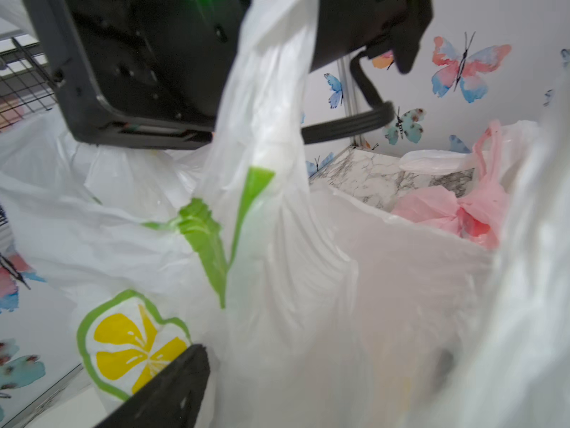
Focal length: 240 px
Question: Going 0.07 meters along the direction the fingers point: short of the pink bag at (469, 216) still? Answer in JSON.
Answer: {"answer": true}

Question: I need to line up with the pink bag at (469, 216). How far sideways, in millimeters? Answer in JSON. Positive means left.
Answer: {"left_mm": -160}

